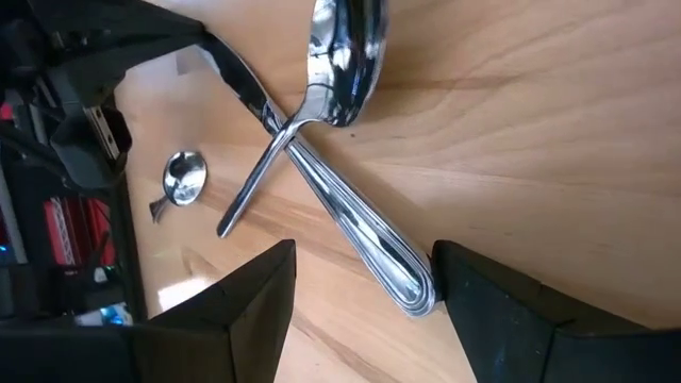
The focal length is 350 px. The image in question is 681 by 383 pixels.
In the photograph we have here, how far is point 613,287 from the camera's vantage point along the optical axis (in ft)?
0.23

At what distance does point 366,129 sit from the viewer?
0.12m

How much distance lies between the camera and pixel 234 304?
0.06 metres

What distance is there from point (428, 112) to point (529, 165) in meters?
0.03

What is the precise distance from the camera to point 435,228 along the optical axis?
0.330ft

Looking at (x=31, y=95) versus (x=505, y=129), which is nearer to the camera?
(x=505, y=129)

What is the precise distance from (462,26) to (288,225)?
0.10 meters

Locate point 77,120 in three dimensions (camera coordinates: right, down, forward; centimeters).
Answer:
(-15.7, -4.4, 20.1)

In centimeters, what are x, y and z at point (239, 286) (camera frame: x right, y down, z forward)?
(-2.2, 1.9, 7.2)

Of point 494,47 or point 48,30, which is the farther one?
point 48,30

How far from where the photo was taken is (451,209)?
0.10 meters

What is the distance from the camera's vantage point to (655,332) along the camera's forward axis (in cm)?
4.3

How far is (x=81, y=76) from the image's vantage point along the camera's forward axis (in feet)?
0.61

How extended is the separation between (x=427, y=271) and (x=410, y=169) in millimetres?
31

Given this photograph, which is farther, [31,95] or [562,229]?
[31,95]

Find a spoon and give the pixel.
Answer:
(313, 103)

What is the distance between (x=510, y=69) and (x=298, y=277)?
118mm

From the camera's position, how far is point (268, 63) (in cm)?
15.2
